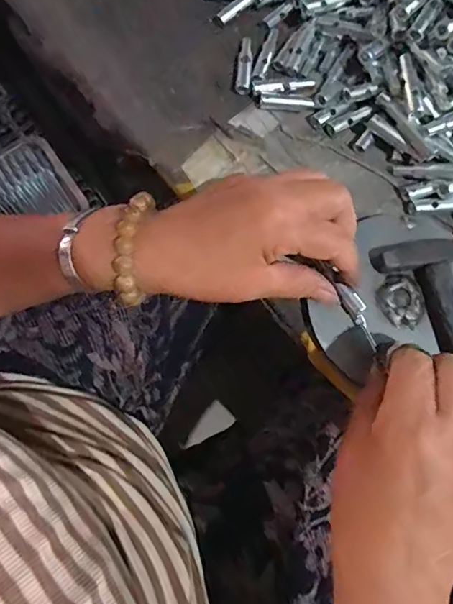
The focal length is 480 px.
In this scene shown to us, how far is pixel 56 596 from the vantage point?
25.4cm

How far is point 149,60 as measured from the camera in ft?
1.261

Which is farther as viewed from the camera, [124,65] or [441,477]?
[124,65]

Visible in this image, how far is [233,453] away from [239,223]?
24.8cm

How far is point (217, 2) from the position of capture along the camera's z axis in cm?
38.8

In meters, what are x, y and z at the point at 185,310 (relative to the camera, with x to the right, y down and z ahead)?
(-0.037, 0.007, 0.448)

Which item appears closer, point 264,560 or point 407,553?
point 407,553

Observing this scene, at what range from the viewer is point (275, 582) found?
1.282 feet

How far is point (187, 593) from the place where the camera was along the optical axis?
36.8cm

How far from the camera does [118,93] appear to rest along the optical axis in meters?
0.378

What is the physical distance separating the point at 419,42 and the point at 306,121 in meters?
0.098

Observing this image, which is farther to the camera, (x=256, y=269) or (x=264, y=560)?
(x=264, y=560)

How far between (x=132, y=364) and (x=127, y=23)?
0.302m

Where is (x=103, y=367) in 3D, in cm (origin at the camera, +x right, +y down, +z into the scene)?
(-11.1, 5.8, 44.4)

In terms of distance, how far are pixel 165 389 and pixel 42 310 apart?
14.0 centimetres

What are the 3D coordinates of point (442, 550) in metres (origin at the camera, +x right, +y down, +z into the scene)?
(0.104, 0.118, 0.237)

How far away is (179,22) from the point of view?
0.391 metres

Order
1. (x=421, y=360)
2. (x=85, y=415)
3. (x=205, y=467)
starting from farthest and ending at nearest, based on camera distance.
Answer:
(x=205, y=467) > (x=85, y=415) > (x=421, y=360)

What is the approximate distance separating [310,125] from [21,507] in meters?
0.318

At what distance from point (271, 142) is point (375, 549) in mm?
274

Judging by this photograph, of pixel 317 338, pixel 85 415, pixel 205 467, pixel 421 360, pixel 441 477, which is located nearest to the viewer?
pixel 441 477

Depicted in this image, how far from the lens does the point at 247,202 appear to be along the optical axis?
27.1 cm

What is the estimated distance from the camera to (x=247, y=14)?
0.384 meters
